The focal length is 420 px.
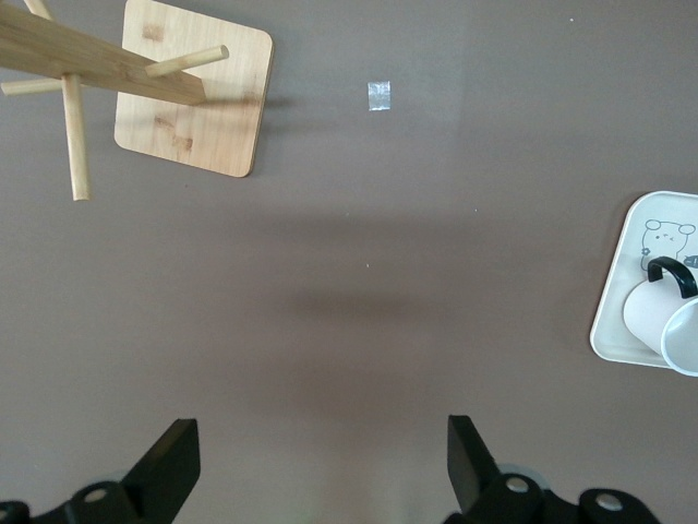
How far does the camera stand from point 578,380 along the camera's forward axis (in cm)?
56.4

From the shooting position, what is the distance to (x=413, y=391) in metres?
0.577

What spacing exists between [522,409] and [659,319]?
0.209 m

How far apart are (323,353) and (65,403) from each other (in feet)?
1.258

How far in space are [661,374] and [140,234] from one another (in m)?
0.705

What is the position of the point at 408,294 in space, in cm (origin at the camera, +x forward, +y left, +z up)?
(53.9, -7.1, -3.5)

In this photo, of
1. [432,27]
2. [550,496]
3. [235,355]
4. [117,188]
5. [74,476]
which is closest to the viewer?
[550,496]

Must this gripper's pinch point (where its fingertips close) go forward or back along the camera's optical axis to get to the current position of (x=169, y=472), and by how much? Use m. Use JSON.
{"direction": "back", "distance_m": 0.038}

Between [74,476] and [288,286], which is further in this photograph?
[74,476]

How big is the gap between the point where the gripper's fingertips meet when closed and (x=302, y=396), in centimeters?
44.1

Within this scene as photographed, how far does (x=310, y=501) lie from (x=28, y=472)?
0.429 m

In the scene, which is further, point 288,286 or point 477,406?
point 477,406

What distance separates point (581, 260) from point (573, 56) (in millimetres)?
235

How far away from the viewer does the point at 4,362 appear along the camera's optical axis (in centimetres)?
58.7

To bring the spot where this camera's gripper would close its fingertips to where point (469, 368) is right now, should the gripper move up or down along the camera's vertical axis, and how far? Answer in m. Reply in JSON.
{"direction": "down", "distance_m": 0.074}

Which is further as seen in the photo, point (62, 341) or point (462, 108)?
point (62, 341)

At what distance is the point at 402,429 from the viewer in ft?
1.946

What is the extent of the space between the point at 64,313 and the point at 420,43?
565mm

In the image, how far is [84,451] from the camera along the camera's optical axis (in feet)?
2.045

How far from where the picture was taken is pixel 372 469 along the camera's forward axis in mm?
614

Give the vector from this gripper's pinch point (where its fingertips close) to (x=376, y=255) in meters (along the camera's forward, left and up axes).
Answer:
(0.363, -0.040, 0.075)

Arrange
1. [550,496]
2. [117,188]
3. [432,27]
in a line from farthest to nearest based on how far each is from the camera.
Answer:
[117,188]
[432,27]
[550,496]

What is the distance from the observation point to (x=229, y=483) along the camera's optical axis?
0.630 meters

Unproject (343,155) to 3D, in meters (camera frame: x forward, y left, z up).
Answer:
(0.496, 0.012, 0.130)

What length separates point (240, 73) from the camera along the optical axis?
1.536 feet

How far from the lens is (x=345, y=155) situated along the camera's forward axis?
0.496m

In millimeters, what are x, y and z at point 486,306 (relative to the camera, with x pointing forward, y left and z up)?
(540, -172, -51)
